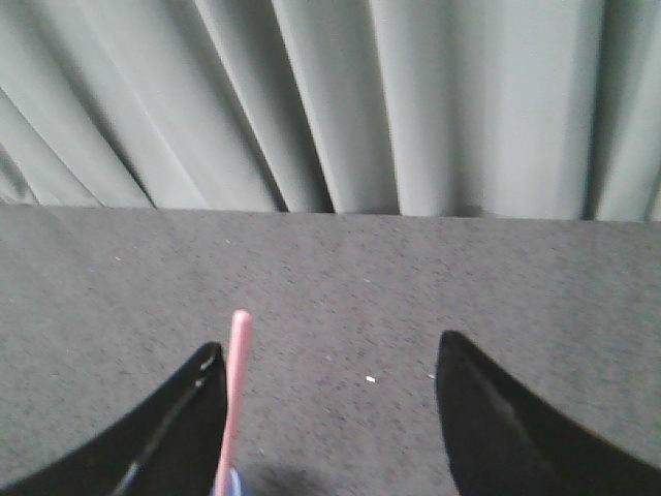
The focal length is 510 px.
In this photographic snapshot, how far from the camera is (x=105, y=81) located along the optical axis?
0.580 meters

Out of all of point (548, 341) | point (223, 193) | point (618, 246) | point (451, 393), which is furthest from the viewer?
point (223, 193)

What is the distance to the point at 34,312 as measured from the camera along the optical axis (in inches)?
24.16

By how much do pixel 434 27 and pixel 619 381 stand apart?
1.037ft

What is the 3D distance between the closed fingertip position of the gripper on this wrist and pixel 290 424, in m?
0.330

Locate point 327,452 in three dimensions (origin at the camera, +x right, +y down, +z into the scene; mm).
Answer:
(1, 167, 396)

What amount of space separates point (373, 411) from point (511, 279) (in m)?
0.178

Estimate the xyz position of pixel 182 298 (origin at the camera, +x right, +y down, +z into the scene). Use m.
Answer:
(-0.161, 0.069, 0.567)

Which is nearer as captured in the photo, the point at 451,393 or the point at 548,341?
the point at 451,393

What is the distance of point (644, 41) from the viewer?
38.7 cm

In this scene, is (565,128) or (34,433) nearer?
(565,128)

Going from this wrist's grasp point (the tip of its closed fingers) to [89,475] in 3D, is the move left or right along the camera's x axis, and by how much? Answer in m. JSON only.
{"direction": "left", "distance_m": 0.033}

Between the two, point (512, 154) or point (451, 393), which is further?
point (512, 154)

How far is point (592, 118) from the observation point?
0.449 metres

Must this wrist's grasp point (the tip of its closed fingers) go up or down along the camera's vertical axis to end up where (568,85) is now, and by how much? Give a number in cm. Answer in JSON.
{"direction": "up", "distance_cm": 15.4}

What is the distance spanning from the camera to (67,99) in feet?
2.012

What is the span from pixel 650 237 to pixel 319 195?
35.1cm

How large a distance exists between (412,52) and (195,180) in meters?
0.322

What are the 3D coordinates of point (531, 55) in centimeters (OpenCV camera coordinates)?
(16.6, -14.7, 41.7)

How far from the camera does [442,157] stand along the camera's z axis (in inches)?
20.67

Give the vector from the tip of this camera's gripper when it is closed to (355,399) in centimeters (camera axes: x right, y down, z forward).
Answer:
(2.1, 10.3, 30.6)

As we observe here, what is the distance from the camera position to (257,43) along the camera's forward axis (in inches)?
19.79

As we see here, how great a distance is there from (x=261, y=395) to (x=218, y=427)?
1.192 ft

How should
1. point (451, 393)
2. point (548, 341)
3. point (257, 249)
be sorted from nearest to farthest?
point (451, 393) → point (548, 341) → point (257, 249)

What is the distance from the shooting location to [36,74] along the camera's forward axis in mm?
589

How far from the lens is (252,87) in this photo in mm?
522

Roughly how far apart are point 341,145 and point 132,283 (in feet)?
0.972
